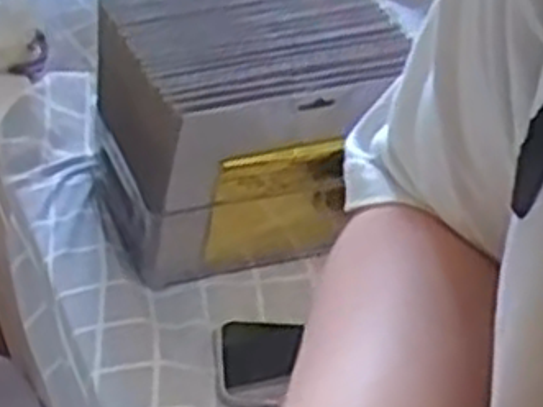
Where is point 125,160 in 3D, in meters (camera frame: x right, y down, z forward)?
(-0.114, -0.034, 0.810)

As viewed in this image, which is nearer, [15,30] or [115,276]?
[115,276]

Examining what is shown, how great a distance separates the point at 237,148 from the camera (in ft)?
2.29

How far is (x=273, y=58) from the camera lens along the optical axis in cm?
70.1

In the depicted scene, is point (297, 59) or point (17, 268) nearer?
point (297, 59)

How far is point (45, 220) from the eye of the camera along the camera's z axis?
0.77 meters

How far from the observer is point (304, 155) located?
2.398 ft

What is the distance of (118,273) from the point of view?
0.74 m

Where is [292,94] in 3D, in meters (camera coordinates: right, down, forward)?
(0.013, -0.070, 0.687)

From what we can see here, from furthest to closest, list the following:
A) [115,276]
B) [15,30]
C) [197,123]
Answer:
[15,30]
[115,276]
[197,123]

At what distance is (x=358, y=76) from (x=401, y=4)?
1.570 ft

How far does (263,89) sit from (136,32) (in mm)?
100

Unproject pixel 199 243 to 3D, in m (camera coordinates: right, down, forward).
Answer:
(-0.053, 0.029, 0.757)

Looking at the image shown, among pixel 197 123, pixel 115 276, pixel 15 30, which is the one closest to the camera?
pixel 197 123

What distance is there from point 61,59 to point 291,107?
0.36 metres

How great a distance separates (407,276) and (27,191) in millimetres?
495

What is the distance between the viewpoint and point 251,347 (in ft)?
2.83

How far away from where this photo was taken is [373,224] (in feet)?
1.29

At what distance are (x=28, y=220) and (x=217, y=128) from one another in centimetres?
19.0

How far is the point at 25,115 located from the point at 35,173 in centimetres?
5.7

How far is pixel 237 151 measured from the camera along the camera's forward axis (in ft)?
2.30

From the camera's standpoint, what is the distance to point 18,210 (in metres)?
0.78
